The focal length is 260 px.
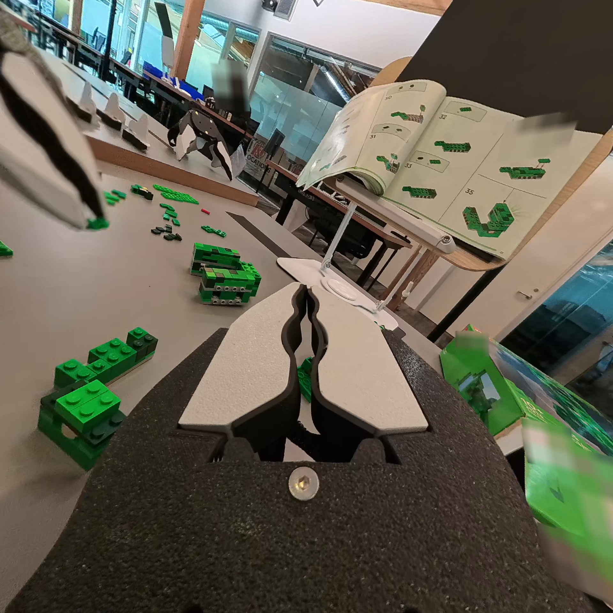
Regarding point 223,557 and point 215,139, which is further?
point 215,139

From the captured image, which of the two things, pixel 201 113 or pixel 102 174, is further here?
pixel 201 113

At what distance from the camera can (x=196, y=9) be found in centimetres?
373.9

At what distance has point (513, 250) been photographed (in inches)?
12.53

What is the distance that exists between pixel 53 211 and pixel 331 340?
0.592 ft

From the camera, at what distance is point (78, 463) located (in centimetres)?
11.4

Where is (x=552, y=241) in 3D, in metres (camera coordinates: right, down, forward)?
(2.692, -0.709, 2.819)

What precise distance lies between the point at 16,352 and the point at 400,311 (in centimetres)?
333.2

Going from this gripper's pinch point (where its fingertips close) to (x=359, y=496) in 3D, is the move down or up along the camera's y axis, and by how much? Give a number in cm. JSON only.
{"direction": "down", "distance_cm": 4.5}

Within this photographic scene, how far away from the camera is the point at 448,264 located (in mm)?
3359

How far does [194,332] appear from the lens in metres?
0.216

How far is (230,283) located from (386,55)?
4883 mm

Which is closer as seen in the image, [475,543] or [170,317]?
[475,543]

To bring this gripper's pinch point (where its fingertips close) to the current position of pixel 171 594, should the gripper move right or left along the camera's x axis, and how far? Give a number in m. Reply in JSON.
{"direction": "left", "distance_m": 0.020}

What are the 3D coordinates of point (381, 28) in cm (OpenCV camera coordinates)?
(102.4, -380.2, 351.9)

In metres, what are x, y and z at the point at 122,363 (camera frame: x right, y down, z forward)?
(-0.106, 0.033, 0.148)

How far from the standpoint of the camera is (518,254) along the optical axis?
9.796 feet

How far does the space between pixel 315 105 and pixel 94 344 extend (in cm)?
539.8

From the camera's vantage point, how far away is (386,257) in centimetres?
373.6

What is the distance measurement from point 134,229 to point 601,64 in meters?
0.598

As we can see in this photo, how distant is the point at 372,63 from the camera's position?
3.639 m

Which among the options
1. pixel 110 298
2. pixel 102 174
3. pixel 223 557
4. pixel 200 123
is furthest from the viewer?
pixel 200 123

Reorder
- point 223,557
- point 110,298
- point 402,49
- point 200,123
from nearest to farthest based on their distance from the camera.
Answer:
1. point 223,557
2. point 110,298
3. point 200,123
4. point 402,49

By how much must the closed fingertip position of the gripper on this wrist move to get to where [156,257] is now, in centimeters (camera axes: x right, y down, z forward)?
(-16.3, -4.4, 13.7)

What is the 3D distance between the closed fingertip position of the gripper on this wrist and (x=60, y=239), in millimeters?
239

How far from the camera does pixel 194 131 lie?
61.2 centimetres

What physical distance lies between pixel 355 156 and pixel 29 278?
14.18 inches
